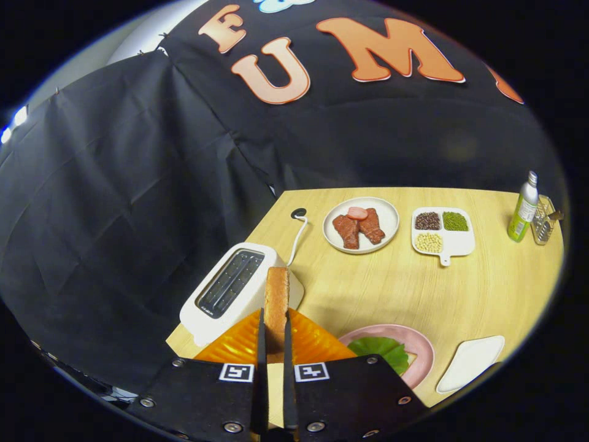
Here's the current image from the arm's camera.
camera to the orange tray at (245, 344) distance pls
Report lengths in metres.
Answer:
0.086 m
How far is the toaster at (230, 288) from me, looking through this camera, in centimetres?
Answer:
28.8 cm
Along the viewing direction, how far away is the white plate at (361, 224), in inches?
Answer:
19.6 in
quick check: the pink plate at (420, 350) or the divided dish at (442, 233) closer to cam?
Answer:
the pink plate
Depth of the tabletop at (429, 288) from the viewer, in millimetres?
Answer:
307 mm
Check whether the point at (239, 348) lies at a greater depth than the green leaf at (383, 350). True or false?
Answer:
false
